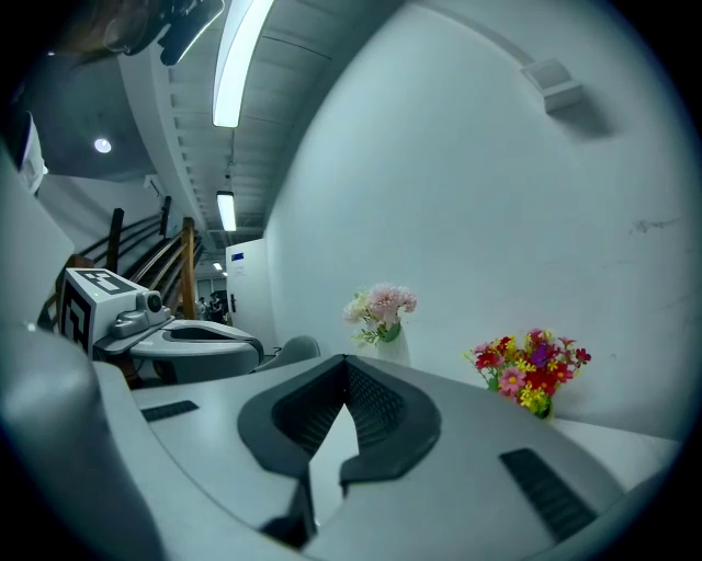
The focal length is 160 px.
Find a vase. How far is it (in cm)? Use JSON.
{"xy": [391, 350], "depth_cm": 31.3}
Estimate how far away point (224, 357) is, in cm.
9.4
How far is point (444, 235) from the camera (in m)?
0.327
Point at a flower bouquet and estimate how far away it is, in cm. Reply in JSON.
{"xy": [378, 305], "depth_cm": 27.9}
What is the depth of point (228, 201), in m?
1.717
